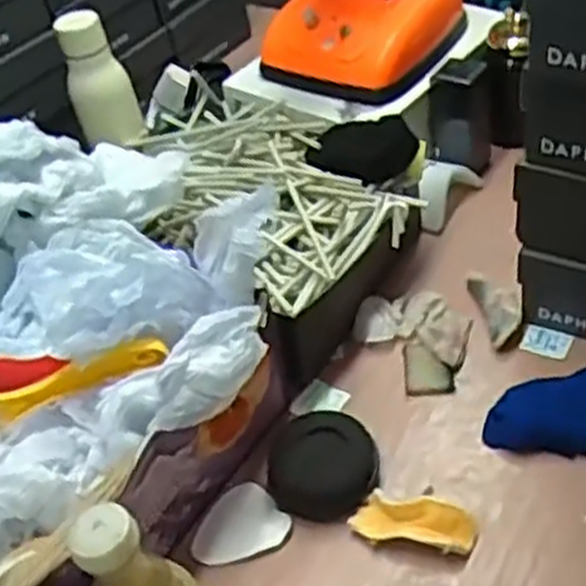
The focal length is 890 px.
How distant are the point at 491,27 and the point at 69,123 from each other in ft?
1.570

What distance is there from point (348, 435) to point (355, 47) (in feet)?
1.371

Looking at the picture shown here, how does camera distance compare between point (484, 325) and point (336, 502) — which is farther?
point (484, 325)

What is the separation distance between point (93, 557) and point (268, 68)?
24.35 inches

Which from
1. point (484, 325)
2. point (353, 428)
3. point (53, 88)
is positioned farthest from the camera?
point (53, 88)

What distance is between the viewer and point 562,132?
2.285 feet

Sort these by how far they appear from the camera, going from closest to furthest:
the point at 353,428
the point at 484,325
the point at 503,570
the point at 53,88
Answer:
the point at 503,570 → the point at 353,428 → the point at 484,325 → the point at 53,88

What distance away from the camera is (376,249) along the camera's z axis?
834mm

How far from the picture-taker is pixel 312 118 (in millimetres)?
945

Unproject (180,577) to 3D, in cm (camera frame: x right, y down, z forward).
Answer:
(-7.9, 20.1, 63.5)

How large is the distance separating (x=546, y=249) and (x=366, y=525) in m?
0.290

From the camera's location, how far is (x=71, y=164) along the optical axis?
767 millimetres

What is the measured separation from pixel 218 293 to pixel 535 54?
0.300m

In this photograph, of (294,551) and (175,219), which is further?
(175,219)

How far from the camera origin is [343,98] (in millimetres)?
951

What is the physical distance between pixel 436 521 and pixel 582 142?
325 millimetres

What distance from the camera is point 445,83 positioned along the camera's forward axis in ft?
3.129

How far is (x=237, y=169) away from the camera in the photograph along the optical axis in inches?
34.81

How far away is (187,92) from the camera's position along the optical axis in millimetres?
1052

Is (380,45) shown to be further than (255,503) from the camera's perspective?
Yes

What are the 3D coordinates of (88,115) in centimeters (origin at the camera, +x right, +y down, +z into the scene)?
(-21.8, -19.1, 97.9)

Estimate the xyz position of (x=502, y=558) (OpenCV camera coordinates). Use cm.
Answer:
(16.2, 20.6, 67.8)

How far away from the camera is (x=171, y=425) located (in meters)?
0.645
